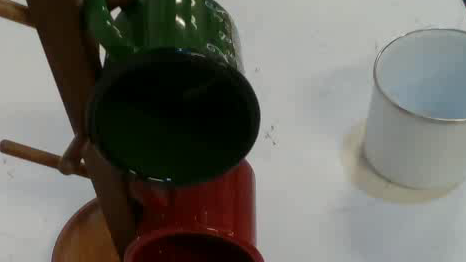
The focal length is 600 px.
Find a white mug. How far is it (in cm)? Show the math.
Location: (441, 80)
Edges: (428, 187), (448, 29)
Size in pixels = √((448 − 428)² + (187 − 29)²) = 159 px
Actual size ≈ 13.6 cm
Depth = focal length × actual size / size in pixels = 600 × 13.6 / 159 = 51.3 cm
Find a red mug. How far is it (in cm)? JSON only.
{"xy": [194, 248], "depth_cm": 48.3}
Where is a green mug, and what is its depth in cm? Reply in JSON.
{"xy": [174, 108], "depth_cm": 37.2}
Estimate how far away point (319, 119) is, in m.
0.60
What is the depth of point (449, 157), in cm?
50.1
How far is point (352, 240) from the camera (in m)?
0.52
